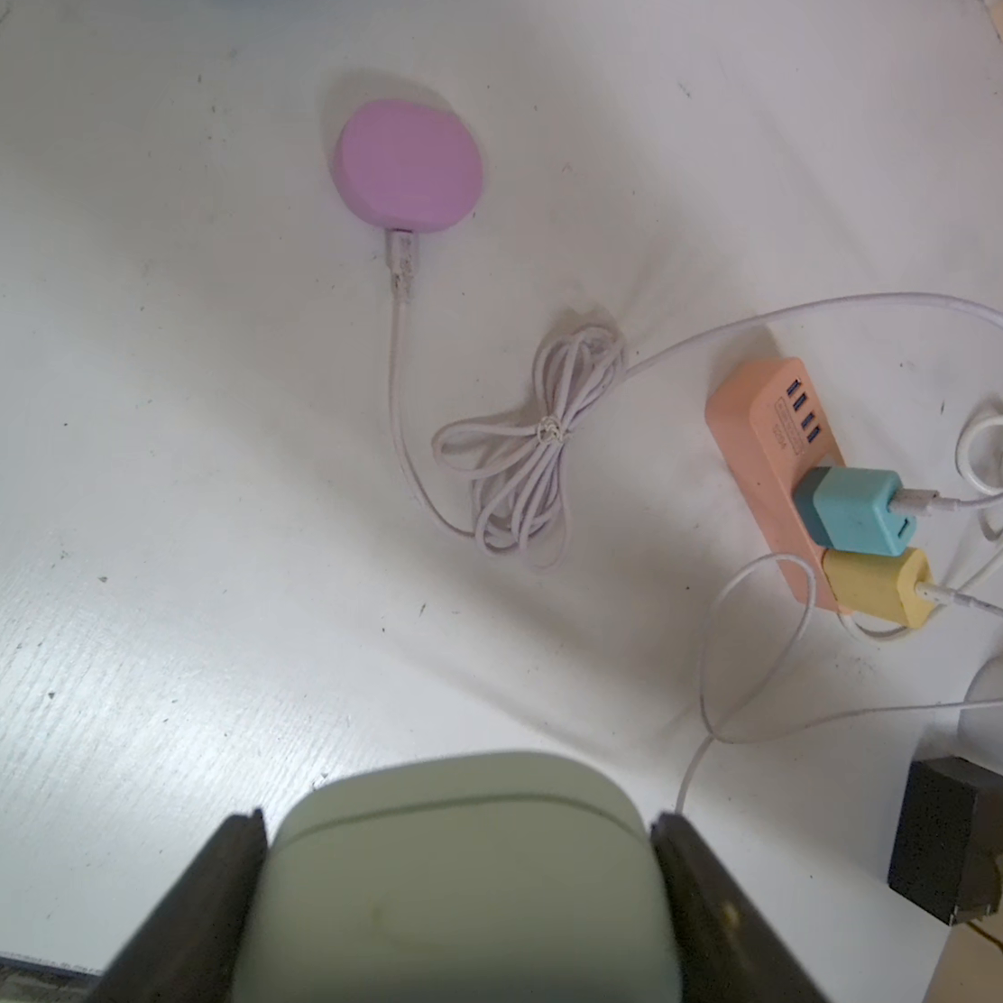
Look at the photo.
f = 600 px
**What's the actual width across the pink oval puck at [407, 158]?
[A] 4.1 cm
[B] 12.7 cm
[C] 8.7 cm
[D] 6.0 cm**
D

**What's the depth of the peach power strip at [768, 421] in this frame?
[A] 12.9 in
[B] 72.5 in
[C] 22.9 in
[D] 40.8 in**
A

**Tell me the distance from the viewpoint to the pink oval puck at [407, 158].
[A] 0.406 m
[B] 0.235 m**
B

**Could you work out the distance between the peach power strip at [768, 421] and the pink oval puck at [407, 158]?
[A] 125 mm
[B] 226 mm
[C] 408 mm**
B

